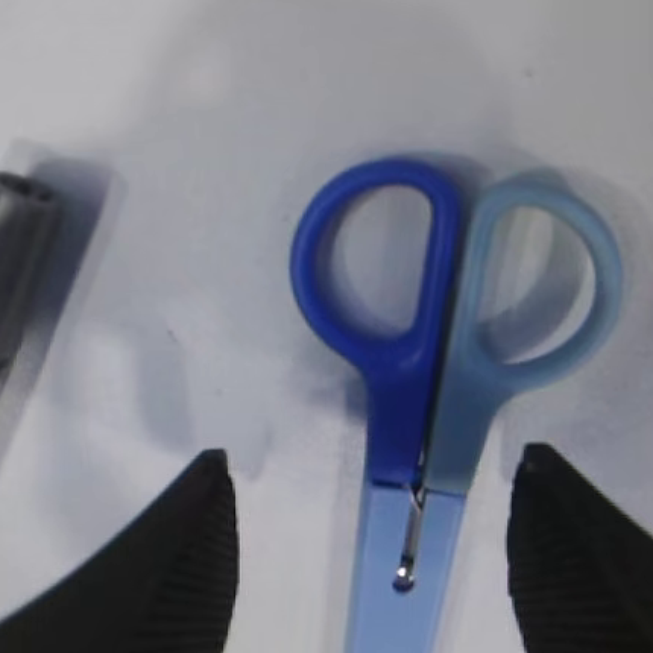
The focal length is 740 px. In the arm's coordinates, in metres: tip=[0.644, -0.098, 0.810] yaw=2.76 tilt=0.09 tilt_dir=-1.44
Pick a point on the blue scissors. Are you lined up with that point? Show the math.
Blue scissors: at (425, 433)
Going straight down, the gripper lands at: (368, 449)
Offset right in the picture ~ 0.010 m
Offset up in the picture ~ 0.003 m
Picture right, in the arm's axes = (cos(yaw), sin(yaw)) = (cos(2.76), sin(2.76)) = (-0.928, 0.372)
Picture up, in the arm's axes = (-sin(yaw), cos(yaw)) = (-0.372, -0.928)
Move = offset right * picture right + offset up * picture up = 0.010 * (-0.928, 0.372) + 0.003 * (-0.372, -0.928) = (-0.010, 0.001) m
Target = tip + move = (0.644, -0.098) + (-0.010, 0.001) = (0.634, -0.097) m
Length of the move = sqrt((-0.010)**2 + 0.001**2) = 0.010 m
Lined up (within 0.02 m)? 0.010 < 0.02, so yes
